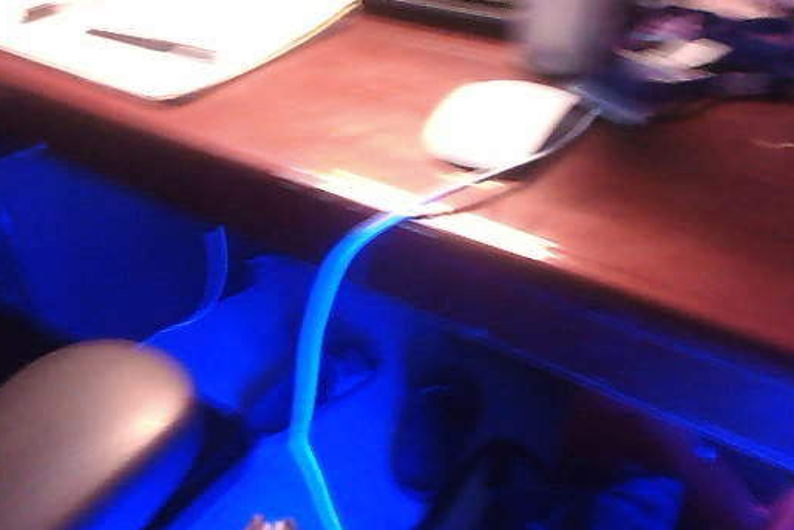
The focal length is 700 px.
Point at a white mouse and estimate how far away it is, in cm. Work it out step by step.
Pixel: (490, 124)
Edge pixels: (425, 125), (556, 125)
Size in the image = 556 - 425 = 131 px
Physical size ≈ 8.0 cm
Depth = focal length × physical size / size in the image = 700 × 8.0 / 131 = 42.7 cm
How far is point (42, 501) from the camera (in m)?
0.29
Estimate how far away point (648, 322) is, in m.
0.31
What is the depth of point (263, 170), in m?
0.41
